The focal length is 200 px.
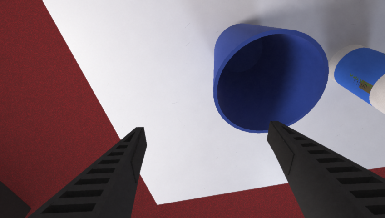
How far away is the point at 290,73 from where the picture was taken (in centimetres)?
19.8

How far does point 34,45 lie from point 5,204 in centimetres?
145.0

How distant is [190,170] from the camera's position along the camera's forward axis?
14.47 inches

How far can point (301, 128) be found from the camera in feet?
1.056

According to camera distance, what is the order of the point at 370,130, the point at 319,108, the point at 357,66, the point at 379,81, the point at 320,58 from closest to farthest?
the point at 320,58, the point at 379,81, the point at 357,66, the point at 319,108, the point at 370,130

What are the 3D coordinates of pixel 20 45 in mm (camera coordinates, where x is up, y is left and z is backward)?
(347, 948, -1107)

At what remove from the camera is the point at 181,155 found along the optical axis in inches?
13.69

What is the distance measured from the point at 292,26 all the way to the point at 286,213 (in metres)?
2.286

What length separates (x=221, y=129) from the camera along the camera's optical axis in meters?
0.319

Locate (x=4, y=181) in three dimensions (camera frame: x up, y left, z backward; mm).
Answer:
(-607, 1578, -1682)

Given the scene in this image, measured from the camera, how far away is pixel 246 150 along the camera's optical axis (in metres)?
0.345

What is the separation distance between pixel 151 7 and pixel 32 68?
1.310 metres

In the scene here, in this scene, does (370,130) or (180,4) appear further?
(370,130)

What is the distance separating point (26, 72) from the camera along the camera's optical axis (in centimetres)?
118.7

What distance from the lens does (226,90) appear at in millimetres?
214

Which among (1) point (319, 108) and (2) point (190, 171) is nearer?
(1) point (319, 108)

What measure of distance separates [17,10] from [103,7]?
1.177m

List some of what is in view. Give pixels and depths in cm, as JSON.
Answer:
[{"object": "cup", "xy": [267, 76], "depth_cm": 23.1}]
